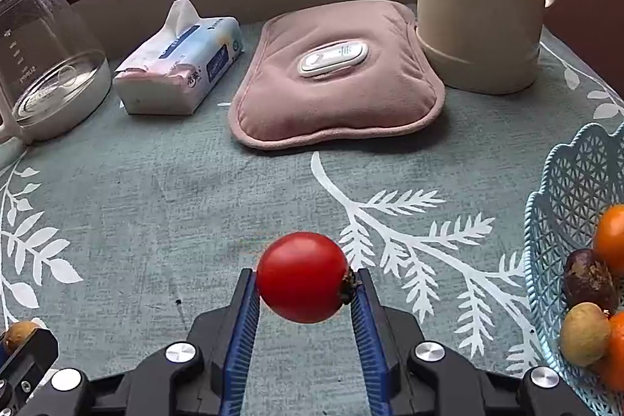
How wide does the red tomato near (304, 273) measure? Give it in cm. 2.8
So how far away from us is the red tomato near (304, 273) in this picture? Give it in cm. 10.9
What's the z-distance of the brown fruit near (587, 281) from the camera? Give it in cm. 14.0
